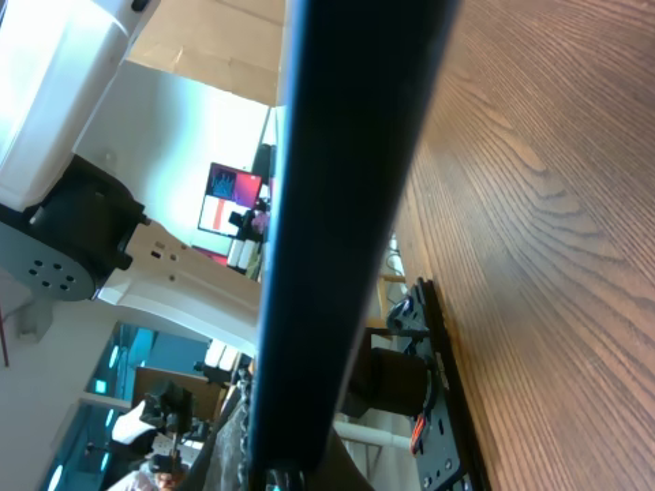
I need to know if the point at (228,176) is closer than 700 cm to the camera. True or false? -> True.
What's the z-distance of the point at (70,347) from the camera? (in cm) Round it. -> 467
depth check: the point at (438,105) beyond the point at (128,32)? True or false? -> True.
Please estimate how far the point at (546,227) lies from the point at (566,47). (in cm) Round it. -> 19
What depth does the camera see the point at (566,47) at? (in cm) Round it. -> 45
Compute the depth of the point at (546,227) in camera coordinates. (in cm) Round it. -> 41
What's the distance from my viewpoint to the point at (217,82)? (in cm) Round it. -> 89
